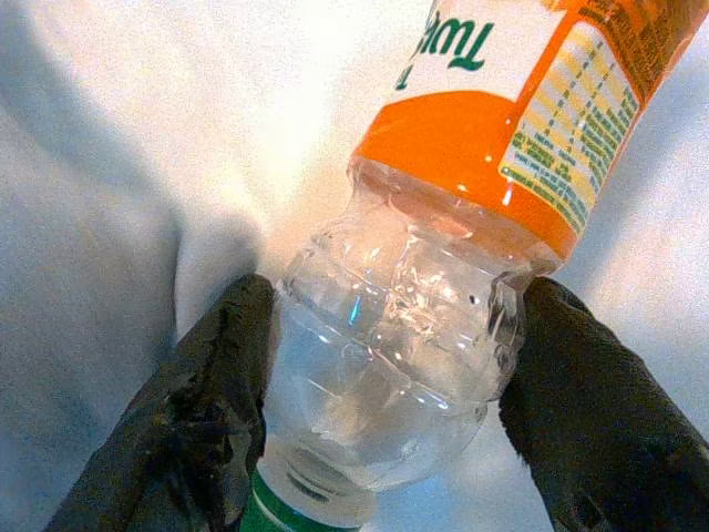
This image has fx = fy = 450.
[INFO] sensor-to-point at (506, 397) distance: 3.5 in
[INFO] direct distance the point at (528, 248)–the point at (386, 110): 1.4 in
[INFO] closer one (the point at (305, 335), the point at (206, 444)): the point at (206, 444)
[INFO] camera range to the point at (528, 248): 2.9 in
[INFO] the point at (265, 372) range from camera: 3.5 in
